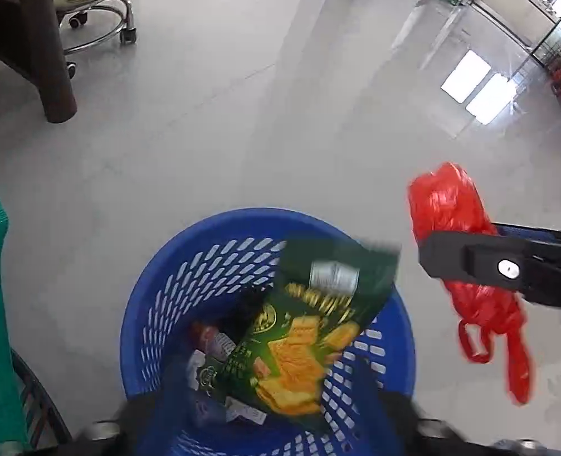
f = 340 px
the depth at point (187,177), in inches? 24.1 in or so.
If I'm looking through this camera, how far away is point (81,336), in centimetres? About 41.9 cm from the camera.
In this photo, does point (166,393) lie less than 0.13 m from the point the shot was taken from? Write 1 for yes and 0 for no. 1
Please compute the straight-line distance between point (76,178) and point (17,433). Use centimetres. It comes to 53.3 cm.
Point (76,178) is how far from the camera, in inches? Around 21.4 in.
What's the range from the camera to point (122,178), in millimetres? The camera is 571 mm from point (122,178).
